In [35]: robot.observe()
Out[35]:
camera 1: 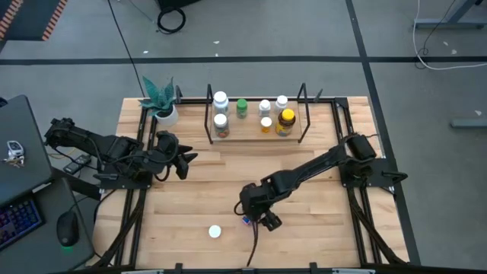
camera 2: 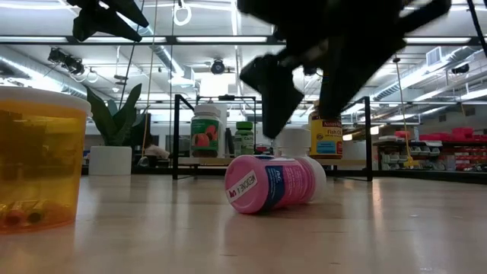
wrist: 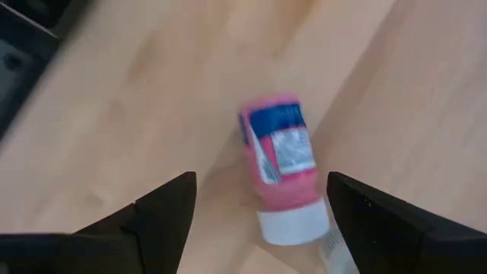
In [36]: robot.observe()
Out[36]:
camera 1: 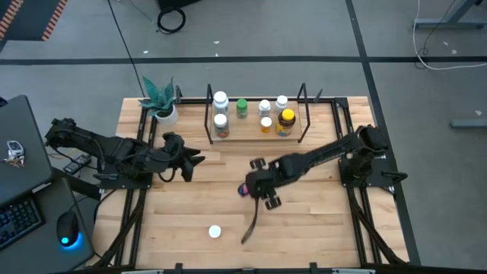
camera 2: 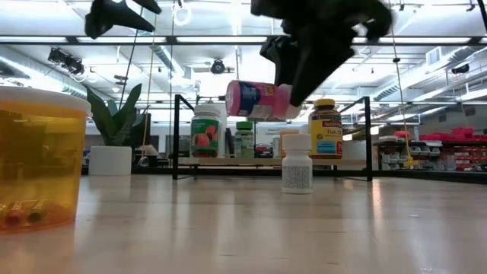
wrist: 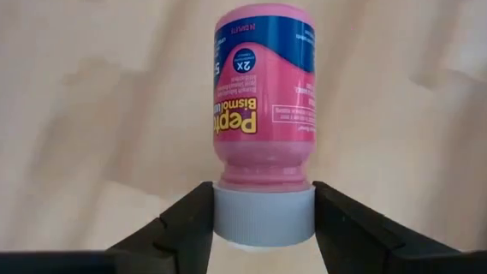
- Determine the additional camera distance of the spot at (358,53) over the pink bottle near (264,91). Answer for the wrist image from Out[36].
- 141 mm
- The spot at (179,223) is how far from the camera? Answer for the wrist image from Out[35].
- 84 mm
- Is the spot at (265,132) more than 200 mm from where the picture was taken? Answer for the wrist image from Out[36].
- no
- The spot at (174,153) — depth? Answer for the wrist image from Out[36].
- 198 mm
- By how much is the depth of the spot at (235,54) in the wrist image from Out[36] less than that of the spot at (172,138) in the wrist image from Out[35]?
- 82 mm
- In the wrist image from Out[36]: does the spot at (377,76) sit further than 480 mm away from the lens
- no
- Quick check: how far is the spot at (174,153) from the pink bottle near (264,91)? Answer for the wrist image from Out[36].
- 128 mm
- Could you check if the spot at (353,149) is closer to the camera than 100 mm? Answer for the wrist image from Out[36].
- no
